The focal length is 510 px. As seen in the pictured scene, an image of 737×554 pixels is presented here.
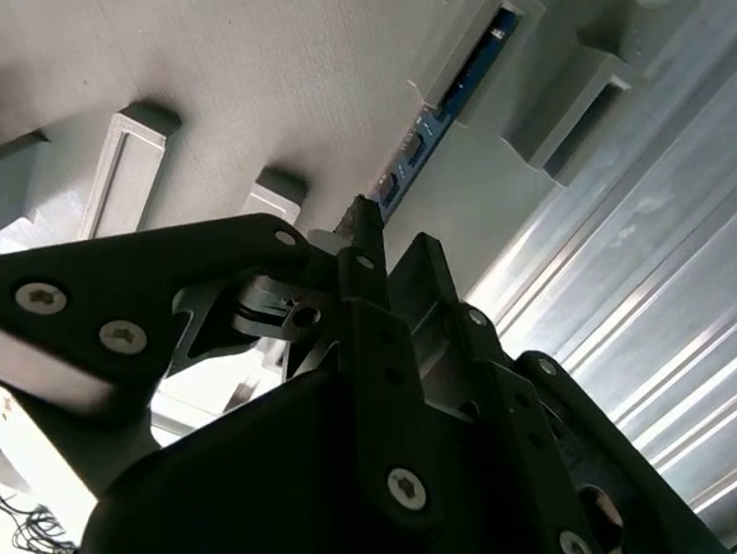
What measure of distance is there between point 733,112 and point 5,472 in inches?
8.53

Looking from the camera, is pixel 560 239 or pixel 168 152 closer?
pixel 168 152

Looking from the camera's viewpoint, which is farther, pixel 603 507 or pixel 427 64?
pixel 427 64

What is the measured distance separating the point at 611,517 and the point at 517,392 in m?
0.030

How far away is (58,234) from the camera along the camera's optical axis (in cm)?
18.6

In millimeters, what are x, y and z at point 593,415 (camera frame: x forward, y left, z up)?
(116, -51, -31)

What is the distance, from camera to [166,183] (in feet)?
0.570

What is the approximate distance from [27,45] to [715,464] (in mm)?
338

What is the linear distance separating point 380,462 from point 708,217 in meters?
0.177

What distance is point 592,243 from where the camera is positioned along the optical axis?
0.631ft

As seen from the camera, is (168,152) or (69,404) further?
(168,152)

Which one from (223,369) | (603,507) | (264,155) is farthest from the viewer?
(223,369)

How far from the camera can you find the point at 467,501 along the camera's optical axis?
7.8 cm

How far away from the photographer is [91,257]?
0.082 meters

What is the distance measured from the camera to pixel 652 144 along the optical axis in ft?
0.567

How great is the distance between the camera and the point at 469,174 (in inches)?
6.82

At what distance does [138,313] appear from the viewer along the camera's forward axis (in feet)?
0.250

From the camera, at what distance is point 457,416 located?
0.311 ft

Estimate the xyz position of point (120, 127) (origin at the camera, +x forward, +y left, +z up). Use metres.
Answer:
(0.153, 0.077, 0.046)

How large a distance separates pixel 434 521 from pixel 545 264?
150 millimetres

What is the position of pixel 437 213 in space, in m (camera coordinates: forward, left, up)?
(0.181, -0.025, 0.022)

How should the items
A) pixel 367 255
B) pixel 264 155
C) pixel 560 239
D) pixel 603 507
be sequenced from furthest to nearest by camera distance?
pixel 560 239 → pixel 264 155 → pixel 367 255 → pixel 603 507
